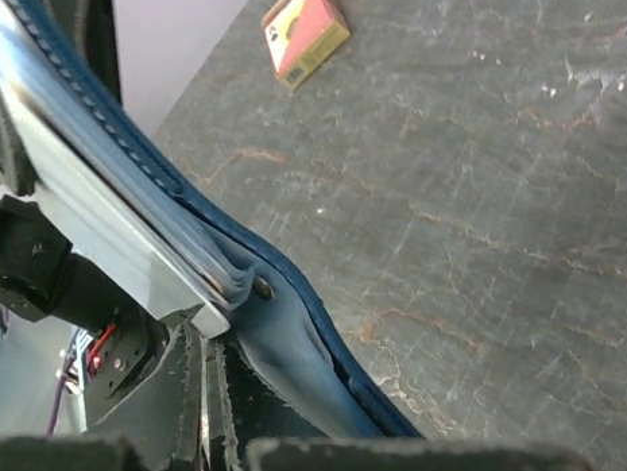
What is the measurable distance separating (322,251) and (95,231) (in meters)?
0.267

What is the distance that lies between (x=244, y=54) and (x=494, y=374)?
0.452 meters

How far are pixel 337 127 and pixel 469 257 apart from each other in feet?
0.553

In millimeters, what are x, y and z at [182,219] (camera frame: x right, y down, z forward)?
(-23, -3, 102)

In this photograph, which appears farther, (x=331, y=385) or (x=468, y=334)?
(x=468, y=334)

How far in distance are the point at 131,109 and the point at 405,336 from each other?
581mm

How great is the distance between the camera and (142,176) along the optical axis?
100 millimetres

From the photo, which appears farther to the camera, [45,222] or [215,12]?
[215,12]

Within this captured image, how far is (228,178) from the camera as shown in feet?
1.689

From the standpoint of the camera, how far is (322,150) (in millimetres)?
433

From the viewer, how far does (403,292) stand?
0.320m

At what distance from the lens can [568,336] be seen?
25.1 centimetres

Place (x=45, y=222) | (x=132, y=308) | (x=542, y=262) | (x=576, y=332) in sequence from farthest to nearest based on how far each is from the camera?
1. (x=132, y=308)
2. (x=45, y=222)
3. (x=542, y=262)
4. (x=576, y=332)

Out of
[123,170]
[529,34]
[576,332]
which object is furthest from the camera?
[529,34]

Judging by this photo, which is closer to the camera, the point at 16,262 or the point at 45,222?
the point at 16,262

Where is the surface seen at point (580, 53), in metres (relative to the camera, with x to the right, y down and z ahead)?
(0.128, -0.089, 0.316)

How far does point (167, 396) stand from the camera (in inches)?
3.56

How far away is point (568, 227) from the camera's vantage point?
0.902ft

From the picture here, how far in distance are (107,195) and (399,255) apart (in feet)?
0.811

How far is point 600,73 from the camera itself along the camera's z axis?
0.302 metres

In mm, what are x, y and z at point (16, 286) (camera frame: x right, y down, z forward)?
(-241, 41, 441)

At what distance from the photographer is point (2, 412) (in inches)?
25.57

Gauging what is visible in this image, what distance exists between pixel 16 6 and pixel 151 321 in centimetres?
42.3
